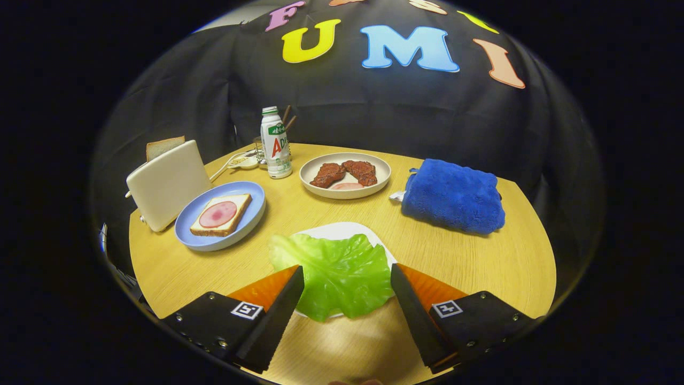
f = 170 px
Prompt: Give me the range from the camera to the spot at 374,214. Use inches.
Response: 11.9 inches

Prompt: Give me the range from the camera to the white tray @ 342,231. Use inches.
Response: 9.9 inches

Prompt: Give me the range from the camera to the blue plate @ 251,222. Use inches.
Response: 9.4 inches

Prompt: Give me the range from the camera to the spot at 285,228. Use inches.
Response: 10.7 inches

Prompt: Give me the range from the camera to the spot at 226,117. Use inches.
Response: 32.6 inches

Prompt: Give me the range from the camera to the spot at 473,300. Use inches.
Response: 2.4 inches

